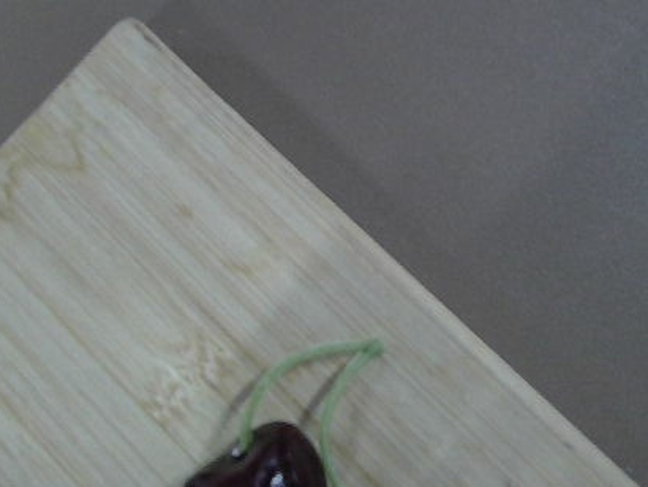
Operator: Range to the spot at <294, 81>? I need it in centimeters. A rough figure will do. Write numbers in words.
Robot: Nineteen centimetres.
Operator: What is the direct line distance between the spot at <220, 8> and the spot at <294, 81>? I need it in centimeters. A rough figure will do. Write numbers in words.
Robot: Three centimetres.
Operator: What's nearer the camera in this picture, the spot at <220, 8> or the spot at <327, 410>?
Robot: The spot at <327, 410>.
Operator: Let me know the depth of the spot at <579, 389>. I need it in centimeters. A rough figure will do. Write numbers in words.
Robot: Seventeen centimetres.
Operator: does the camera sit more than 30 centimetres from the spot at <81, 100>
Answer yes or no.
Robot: No.
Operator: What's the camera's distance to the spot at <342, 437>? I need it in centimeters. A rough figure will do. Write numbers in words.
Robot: Sixteen centimetres.
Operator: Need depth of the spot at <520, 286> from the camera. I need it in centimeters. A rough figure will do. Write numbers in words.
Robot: Eighteen centimetres.
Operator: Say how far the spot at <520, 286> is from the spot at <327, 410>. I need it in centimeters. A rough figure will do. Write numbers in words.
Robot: Six centimetres.
